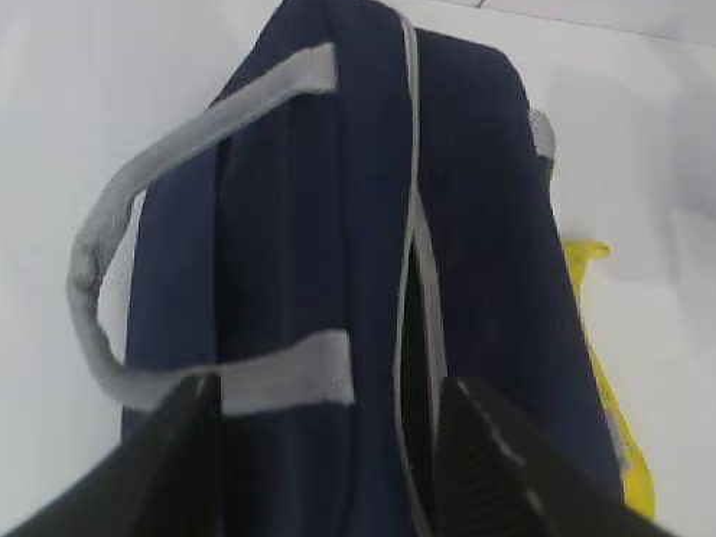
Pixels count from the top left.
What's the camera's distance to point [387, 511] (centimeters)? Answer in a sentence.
Point [387, 511] has a depth from the camera of 19 cm.

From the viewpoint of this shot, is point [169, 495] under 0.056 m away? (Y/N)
N

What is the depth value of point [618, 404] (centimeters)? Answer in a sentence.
The camera sees point [618, 404] at a depth of 50 cm.

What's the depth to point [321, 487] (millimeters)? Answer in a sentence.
The z-distance from the camera to point [321, 487] is 190 mm.

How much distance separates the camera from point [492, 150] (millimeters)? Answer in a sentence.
Point [492, 150] lies at roughly 245 mm from the camera.

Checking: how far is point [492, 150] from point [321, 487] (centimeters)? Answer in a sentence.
The straight-line distance between point [492, 150] and point [321, 487] is 13 cm.

